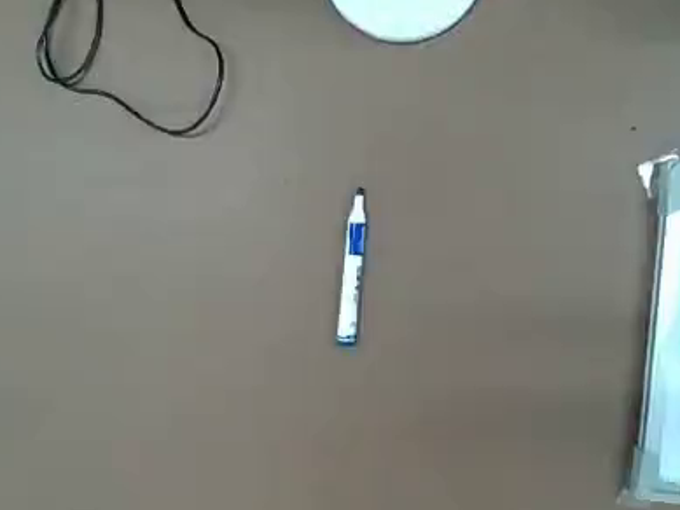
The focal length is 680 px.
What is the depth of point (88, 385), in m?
0.617
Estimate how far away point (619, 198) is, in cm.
57.9
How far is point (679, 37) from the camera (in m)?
0.563
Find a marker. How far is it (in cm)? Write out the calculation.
Pixel: (357, 222)
Edge pixels: (346, 345), (359, 188)
Size in the image = √((359 - 346)² + (345 - 188)²) = 158 px
Actual size ≈ 13.6 cm
Depth = focal length × actual size / size in the image = 680 × 13.6 / 158 = 58.5 cm
